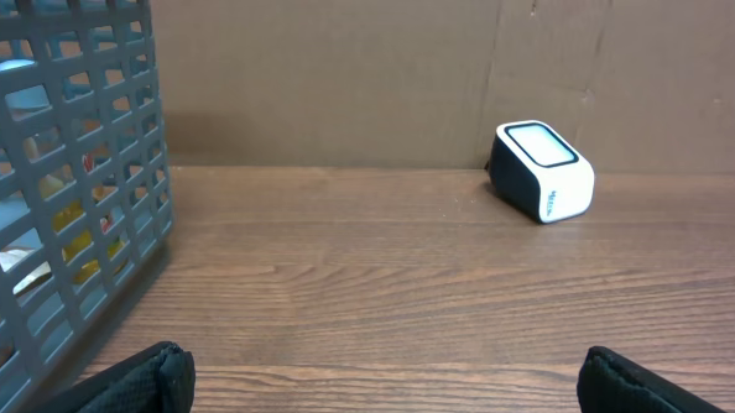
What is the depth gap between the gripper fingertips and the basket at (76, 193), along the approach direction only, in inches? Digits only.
6.1
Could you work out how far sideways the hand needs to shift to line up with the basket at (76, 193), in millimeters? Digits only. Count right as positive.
-184
